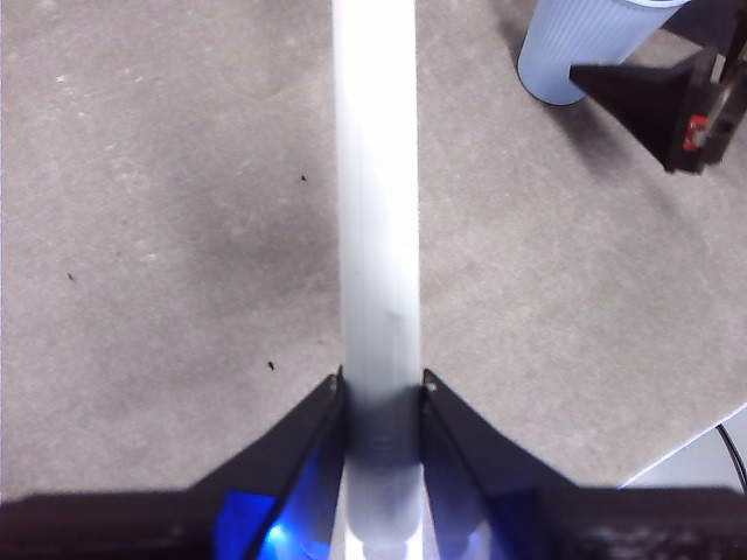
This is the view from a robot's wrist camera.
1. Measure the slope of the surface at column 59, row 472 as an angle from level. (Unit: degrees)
0
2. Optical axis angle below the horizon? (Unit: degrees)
71
